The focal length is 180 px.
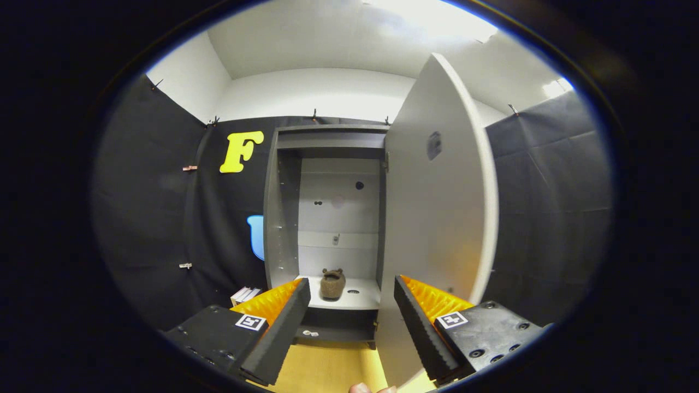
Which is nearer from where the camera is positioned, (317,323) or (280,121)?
(317,323)

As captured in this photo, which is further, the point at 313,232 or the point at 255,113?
the point at 255,113

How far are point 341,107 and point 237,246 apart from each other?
1214mm

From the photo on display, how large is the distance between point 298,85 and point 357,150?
3.722ft

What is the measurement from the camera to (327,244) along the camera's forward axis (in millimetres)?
728

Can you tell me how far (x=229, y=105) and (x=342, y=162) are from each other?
3.926ft

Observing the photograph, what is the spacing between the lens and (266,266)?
0.423m

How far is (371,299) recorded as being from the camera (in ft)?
1.662

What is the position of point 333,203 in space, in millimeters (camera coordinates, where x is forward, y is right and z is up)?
(740, -85, -1)

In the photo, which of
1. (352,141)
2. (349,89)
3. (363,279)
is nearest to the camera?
(352,141)

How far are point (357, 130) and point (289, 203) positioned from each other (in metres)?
0.371

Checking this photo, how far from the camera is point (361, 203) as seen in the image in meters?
0.744

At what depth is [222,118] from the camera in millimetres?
916

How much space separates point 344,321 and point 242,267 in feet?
2.007

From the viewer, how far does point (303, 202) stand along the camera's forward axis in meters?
0.736

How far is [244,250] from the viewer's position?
79.2cm

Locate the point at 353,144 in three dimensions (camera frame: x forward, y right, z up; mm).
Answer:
(500, -3, 200)

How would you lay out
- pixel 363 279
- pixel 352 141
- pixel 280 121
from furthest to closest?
pixel 280 121
pixel 363 279
pixel 352 141

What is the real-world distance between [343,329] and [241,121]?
141.0cm

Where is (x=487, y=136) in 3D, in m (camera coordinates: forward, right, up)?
(0.859, 0.882, 0.508)

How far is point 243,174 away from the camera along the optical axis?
2.785 ft

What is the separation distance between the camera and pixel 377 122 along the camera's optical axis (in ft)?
3.588

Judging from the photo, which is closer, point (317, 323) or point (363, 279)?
point (317, 323)
